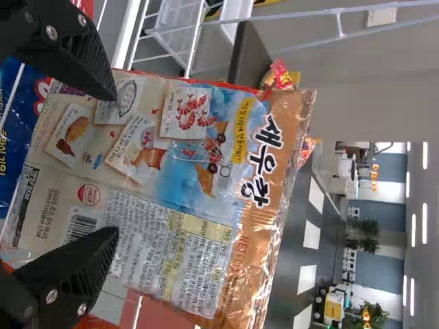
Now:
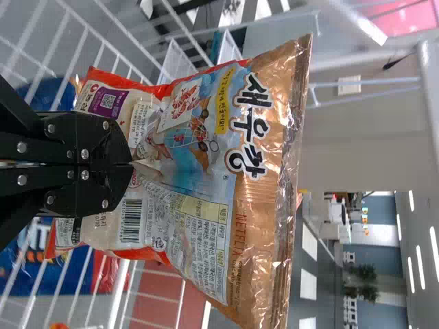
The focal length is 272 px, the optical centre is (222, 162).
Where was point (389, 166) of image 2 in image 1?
[416, 112]
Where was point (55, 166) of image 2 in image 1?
moved
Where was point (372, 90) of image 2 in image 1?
[410, 18]
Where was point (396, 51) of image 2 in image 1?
out of view
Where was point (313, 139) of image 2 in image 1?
[332, 79]
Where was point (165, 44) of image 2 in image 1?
out of view
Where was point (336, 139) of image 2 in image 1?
[359, 78]
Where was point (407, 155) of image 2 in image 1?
out of view
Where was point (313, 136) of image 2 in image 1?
[333, 75]
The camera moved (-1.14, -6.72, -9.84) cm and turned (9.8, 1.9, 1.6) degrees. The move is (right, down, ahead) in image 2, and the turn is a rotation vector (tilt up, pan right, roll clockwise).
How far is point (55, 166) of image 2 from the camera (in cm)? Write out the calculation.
Same point in image 1: it moved, so can't triangulate
Depth by eye ≈ 11.1 cm
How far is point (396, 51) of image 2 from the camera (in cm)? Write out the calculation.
Same point in image 1: out of view, so can't triangulate
Depth by eye ≈ 30.2 cm
